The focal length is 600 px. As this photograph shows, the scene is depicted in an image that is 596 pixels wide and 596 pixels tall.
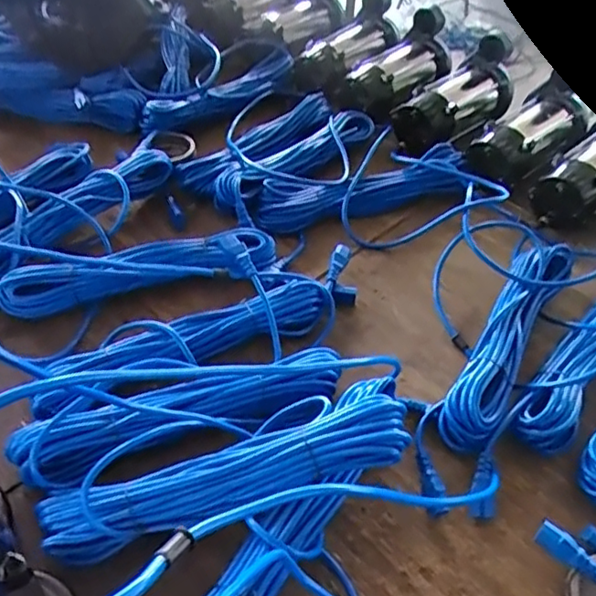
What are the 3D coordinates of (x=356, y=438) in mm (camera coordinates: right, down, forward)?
(53, 128, 546)

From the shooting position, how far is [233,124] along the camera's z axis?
1.087 metres

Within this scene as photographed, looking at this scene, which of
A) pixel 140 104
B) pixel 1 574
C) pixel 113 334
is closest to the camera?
pixel 1 574

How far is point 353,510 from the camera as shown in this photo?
0.609m

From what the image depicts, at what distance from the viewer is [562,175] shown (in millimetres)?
919

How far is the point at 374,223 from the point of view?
0.950 meters

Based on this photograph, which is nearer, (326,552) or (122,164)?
(326,552)

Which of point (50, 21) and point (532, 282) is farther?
point (50, 21)

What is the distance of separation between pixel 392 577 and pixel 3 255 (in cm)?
60.1

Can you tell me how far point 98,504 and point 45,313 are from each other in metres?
0.306

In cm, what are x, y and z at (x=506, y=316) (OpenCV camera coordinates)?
(25.9, 2.3, 74.4)

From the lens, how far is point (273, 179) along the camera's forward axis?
0.937 m

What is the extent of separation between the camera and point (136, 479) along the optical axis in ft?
1.843

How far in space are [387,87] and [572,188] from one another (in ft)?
1.338

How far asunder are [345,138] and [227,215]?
0.284m

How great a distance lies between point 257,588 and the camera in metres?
0.500

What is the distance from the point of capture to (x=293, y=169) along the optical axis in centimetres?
101.7

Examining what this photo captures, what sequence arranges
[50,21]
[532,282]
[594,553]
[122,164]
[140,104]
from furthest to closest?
[50,21] → [140,104] → [122,164] → [532,282] → [594,553]

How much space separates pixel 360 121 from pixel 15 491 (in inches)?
31.57

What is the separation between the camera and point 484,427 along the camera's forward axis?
0.639 m

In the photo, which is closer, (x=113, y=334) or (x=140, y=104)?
(x=113, y=334)

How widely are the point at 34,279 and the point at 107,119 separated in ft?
1.517

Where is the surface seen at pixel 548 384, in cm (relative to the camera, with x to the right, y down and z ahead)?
(28.5, 9.8, 68.0)
